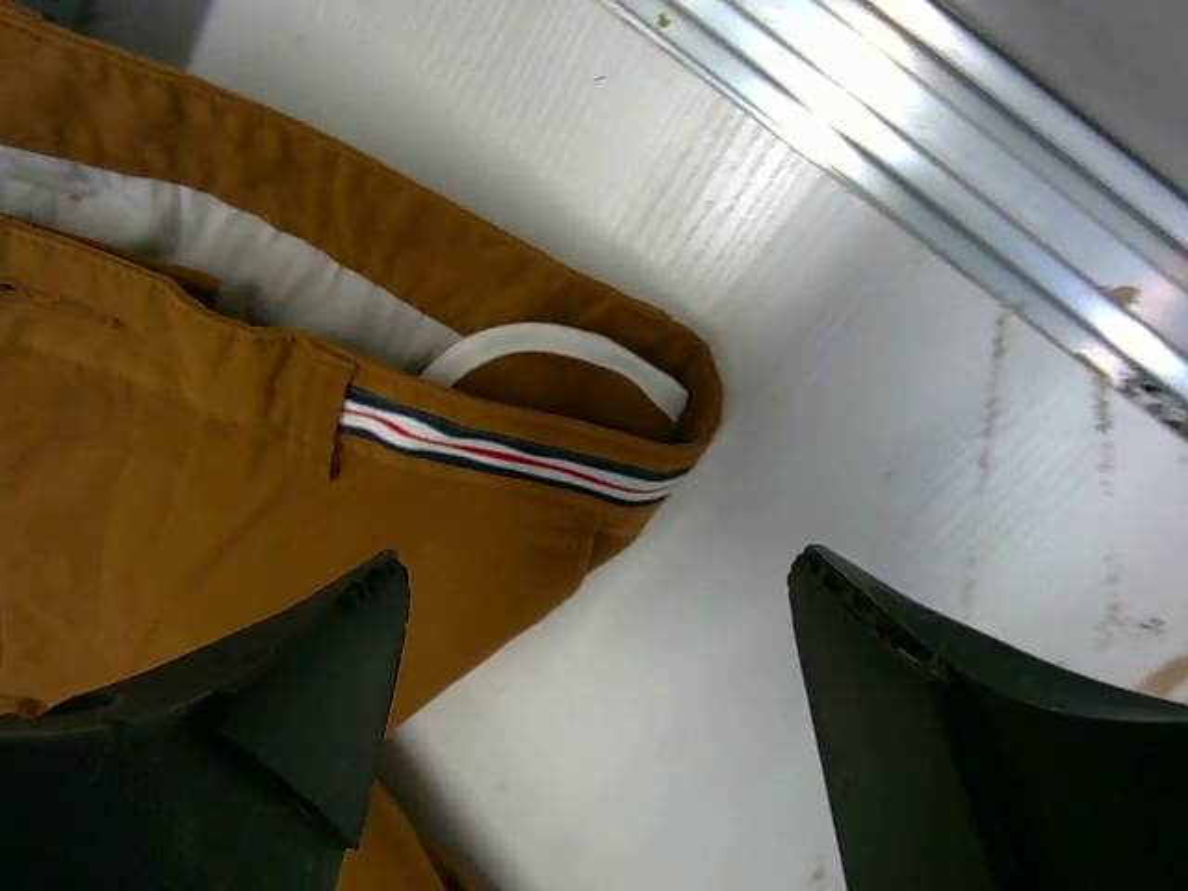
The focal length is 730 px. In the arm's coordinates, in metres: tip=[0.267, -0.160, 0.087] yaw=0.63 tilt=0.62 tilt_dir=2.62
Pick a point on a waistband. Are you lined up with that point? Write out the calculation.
Waistband: pixel (80, 101)
Where the gripper would land if it went straight down: (662, 465)
Offset right in the picture: about -0.179 m
Offset up in the picture: about 0.106 m
Picture right, in the arm's axes = (cos(yaw), sin(yaw)) = (cos(0.63), sin(0.63)) = (0.808, 0.589)
Picture up, in the arm's axes = (-sin(yaw), cos(yaw)) = (-0.589, 0.808)
Move = offset right * picture right + offset up * picture up = -0.179 * (0.808, 0.589) + 0.106 * (-0.589, 0.808) = (-0.207, -0.020) m
Target = tip + move = (0.267, -0.160) + (-0.207, -0.020) = (0.060, -0.180) m
Distance to move = sqrt((-0.207)^2 + (-0.020)^2) = 0.208 m
Lined up (within 0.02 m)? 0.208 >= 0.02, so no
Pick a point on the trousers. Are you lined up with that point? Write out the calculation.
Trousers: pixel (138, 502)
Where the gripper would land if it went straight down: (662, 465)
Offset right in the picture: about -0.201 m
Offset up in the picture: about -0.030 m
Picture right, in the arm's axes = (cos(yaw), sin(yaw)) = (cos(0.63), sin(0.63)) = (0.808, 0.589)
Picture up, in the arm's axes = (-sin(yaw), cos(yaw)) = (-0.589, 0.808)
Move = offset right * picture right + offset up * picture up = -0.201 * (0.808, 0.589) + (-0.030) * (-0.589, 0.808) = (-0.145, -0.143) m
Target = tip + move = (0.267, -0.160) + (-0.145, -0.143) = (0.122, -0.303) m
Distance to move = sqrt((-0.145)^2 + (-0.143)^2) = 0.204 m
Lined up (within 0.02 m)? 0.204 >= 0.02, so no
